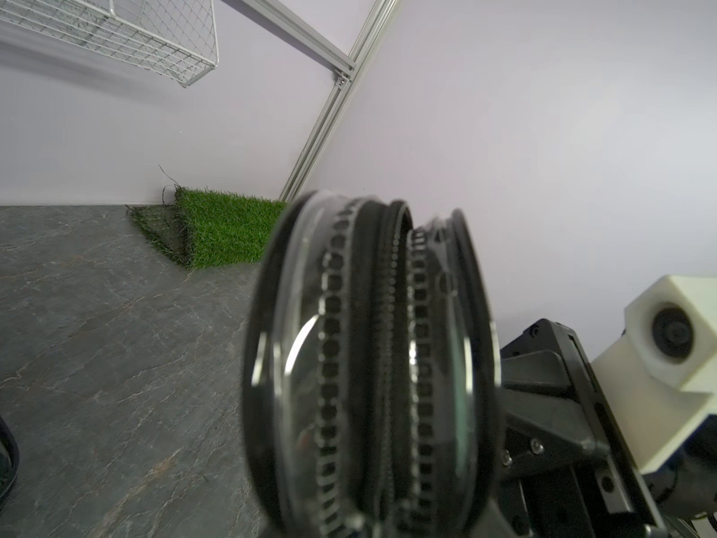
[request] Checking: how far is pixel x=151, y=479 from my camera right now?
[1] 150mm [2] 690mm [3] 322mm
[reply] 3
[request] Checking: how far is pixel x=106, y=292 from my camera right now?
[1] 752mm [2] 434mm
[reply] 2
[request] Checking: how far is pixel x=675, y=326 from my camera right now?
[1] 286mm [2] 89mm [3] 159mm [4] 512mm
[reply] 2
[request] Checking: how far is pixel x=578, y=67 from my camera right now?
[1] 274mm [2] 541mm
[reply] 2
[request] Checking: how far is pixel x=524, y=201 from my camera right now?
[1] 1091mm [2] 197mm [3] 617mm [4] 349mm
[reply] 3
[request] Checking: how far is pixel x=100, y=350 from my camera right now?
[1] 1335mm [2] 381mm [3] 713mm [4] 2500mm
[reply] 2
